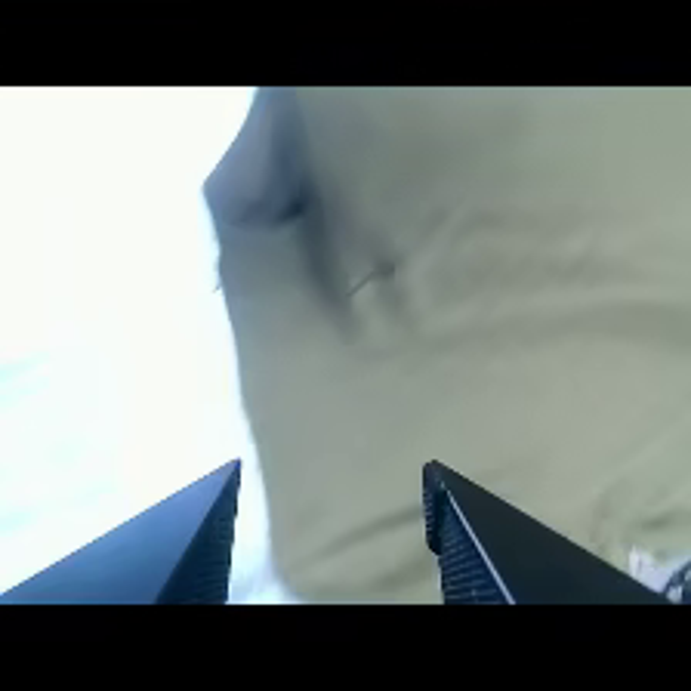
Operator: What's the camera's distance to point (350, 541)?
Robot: 15.3 inches.
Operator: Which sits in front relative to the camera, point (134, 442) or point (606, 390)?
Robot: Point (134, 442).
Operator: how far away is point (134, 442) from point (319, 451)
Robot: 3.5 inches.
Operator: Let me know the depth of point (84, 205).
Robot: 10.0 inches.
